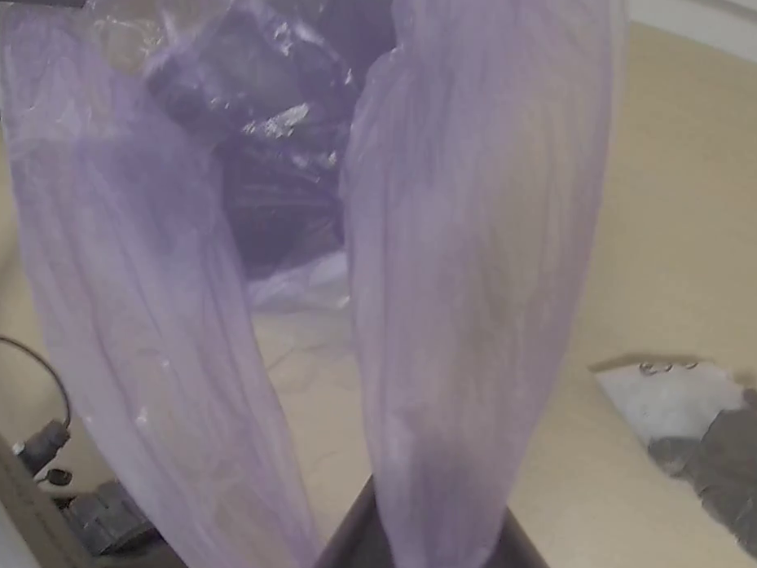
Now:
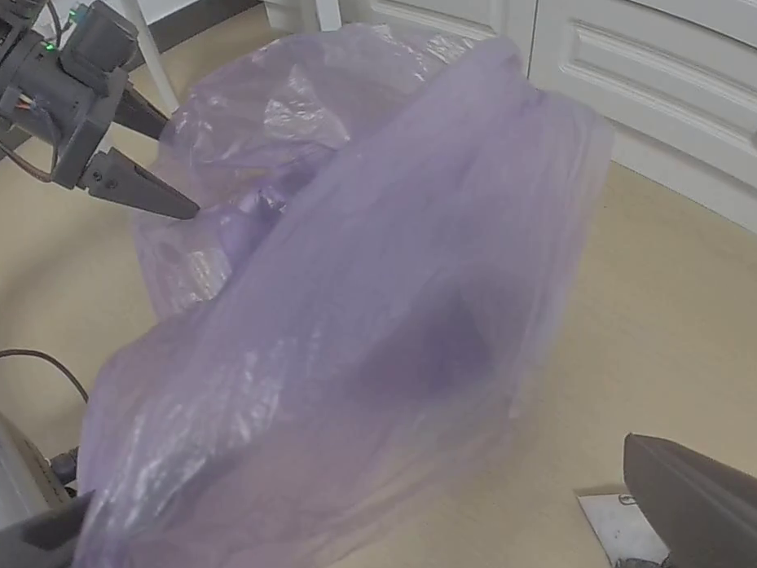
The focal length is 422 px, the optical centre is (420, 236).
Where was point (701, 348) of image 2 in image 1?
[709, 186]
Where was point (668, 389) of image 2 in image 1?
[679, 236]
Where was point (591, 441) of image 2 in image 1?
[602, 308]
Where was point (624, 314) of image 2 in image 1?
[614, 162]
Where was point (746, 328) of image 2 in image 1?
[756, 159]
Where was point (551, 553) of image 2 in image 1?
[572, 444]
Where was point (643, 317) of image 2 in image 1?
[636, 161]
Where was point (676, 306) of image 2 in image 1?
[673, 144]
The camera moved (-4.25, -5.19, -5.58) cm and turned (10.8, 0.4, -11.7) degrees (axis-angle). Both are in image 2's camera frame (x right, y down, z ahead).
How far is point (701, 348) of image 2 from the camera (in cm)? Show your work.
In image 1: (709, 186)
Lens distortion: too large to triangulate
Depth by eye ≈ 44.2 cm
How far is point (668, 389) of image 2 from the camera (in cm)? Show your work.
In image 1: (679, 236)
Lens distortion: too large to triangulate
Depth by eye ≈ 41.6 cm
